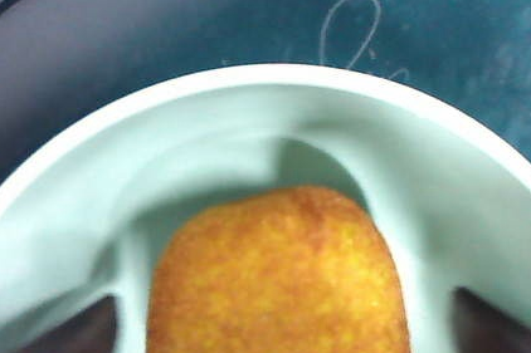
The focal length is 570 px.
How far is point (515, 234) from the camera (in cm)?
10.8
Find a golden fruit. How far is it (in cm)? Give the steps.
Position in the image: (278, 331)
Edge pixels: (147, 327), (407, 327)
Size in the image = 407 - 147 = 260 px
Real size ≈ 5.1 cm
Distance = focal length × real size / size in the image = 570 × 5.1 / 260 = 11.2 cm
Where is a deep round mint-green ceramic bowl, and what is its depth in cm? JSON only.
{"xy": [511, 231], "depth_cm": 10.9}
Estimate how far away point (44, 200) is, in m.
0.102
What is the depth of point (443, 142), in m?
0.102
